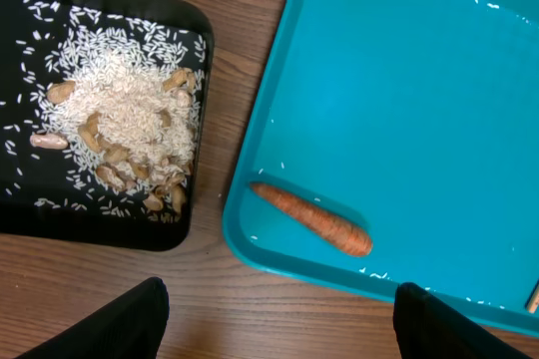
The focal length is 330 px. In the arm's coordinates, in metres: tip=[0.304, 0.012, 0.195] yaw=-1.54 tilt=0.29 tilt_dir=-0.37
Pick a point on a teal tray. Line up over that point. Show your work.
Teal tray: pixel (424, 125)
Going straight down, the gripper lands at: (255, 176)
Offset right in the picture ≈ 0.154 m
Offset up in the picture ≈ 0.046 m
Picture right, in the arm's axes = (cos(yaw), sin(yaw)) = (cos(-1.54), sin(-1.54)) = (0.031, -1.000)
Picture up, in the arm's axes = (-sin(yaw), cos(yaw)) = (1.000, 0.031)
Move = offset right · picture right + offset up · picture up = 0.154 · (0.031, -1.000) + 0.046 · (1.000, 0.031) = (0.051, -0.153) m
Goal = tip + move = (0.304, 0.012) + (0.051, -0.153) = (0.355, -0.141) m
Length of the move = √(0.051² + (-0.153)²) = 0.161 m
Lined up already (within 0.02 m)? 0.161 ≥ 0.02, so no
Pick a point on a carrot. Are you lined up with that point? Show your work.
Carrot: pixel (333, 228)
Going straight down, the gripper lands at: (255, 176)
Offset right in the picture ≈ 0.068 m
Offset up in the picture ≈ -0.044 m
Picture right, in the arm's axes = (cos(yaw), sin(yaw)) = (cos(-1.54), sin(-1.54)) = (0.031, -1.000)
Picture up, in the arm's axes = (-sin(yaw), cos(yaw)) = (1.000, 0.031)
Move = offset right · picture right + offset up · picture up = 0.068 · (0.031, -1.000) + (-0.044) · (1.000, 0.031) = (-0.042, -0.069) m
Goal = tip + move = (0.304, 0.012) + (-0.042, -0.069) = (0.262, -0.057) m
Length of the move = √((-0.042)² + (-0.069)²) = 0.081 m
Lined up (within 0.02 m)? 0.081 ≥ 0.02, so no
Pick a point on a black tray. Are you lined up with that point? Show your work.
Black tray: pixel (0, 24)
Going straight down, the gripper lands at: (255, 176)
Offset right in the picture ≈ -0.193 m
Offset up in the picture ≈ 0.120 m
Picture right, in the arm's axes = (cos(yaw), sin(yaw)) = (cos(-1.54), sin(-1.54)) = (0.031, -1.000)
Picture up, in the arm's axes = (-sin(yaw), cos(yaw)) = (1.000, 0.031)
Move = offset right · picture right + offset up · picture up = -0.193 · (0.031, -1.000) + 0.120 · (1.000, 0.031) = (0.114, 0.197) m
Goal = tip + move = (0.304, 0.012) + (0.114, 0.197) = (0.418, 0.209) m
Length of the move = √(0.114² + 0.197²) = 0.228 m
Lined up (within 0.02 m)? 0.228 ≥ 0.02, so no
